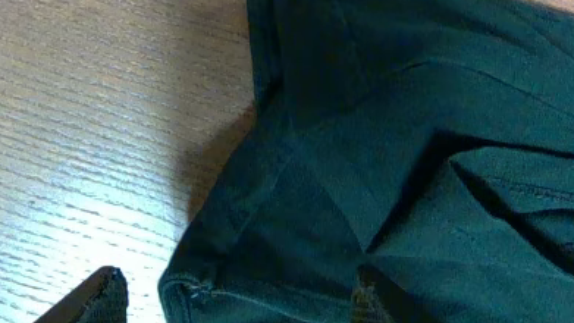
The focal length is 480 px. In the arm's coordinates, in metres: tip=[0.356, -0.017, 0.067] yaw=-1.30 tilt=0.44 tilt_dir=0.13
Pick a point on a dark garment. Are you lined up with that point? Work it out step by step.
Dark garment: pixel (466, 153)
Going straight down, the gripper lands at: (213, 215)
Offset right in the picture ≈ 0.089 m
Offset up in the picture ≈ 0.023 m
Picture right, in the arm's axes = (cos(yaw), sin(yaw)) = (cos(-1.30), sin(-1.30)) = (0.267, -0.964)
Picture up, in the arm's axes = (-sin(yaw), cos(yaw)) = (0.964, 0.267)
Move = offset right × picture right + offset up × picture up = 0.089 × (0.267, -0.964) + 0.023 × (0.964, 0.267) = (0.046, -0.080) m
Target = tip + move = (0.356, -0.017) + (0.046, -0.080) = (0.402, -0.097) m
Length of the move = √(0.046² + (-0.080)²) = 0.092 m
Lined up (within 0.02 m)? 0.092 ≥ 0.02, so no
